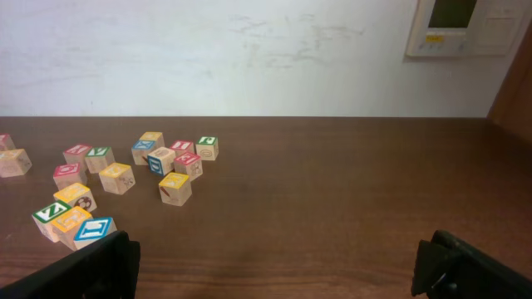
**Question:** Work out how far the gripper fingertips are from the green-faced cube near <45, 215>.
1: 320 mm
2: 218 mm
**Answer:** 1

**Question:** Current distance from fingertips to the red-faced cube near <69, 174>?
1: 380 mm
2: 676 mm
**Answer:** 1

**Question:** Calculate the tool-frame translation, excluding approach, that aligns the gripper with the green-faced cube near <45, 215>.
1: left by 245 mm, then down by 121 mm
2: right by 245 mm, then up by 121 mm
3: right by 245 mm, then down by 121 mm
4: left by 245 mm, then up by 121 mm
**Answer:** 1

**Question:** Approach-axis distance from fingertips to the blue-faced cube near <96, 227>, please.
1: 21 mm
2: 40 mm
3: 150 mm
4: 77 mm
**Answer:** 3

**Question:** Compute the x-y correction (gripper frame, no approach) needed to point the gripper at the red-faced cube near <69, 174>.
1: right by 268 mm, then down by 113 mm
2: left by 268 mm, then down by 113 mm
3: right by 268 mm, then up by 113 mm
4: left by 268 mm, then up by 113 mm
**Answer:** 2

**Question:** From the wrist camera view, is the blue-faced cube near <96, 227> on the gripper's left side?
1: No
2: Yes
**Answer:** 2

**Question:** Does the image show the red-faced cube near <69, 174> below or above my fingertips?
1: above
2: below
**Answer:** 1

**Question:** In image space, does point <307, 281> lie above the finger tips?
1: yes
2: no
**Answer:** 2

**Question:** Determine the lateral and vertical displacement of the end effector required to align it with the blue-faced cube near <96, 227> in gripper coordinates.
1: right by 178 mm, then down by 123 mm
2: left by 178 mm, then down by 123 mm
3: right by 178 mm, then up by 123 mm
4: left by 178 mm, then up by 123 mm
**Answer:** 2

